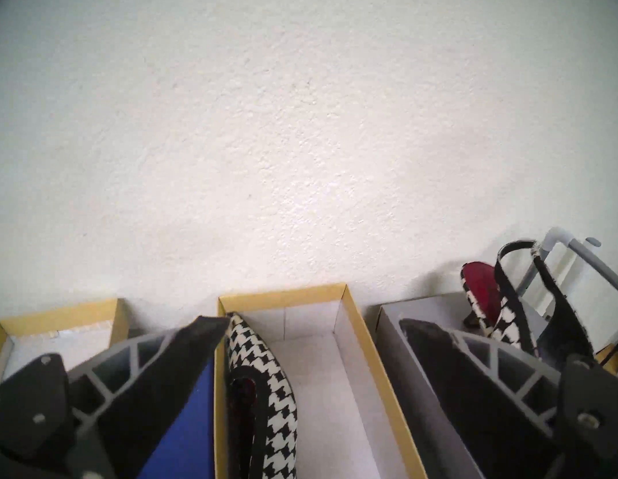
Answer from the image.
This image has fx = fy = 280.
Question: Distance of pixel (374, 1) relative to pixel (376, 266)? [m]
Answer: 0.255m.

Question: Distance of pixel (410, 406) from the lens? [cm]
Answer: 23.9cm.

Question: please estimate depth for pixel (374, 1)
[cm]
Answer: 18.1cm.

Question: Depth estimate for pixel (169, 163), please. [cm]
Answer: 21.8cm.

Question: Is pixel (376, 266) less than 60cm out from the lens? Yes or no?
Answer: Yes.

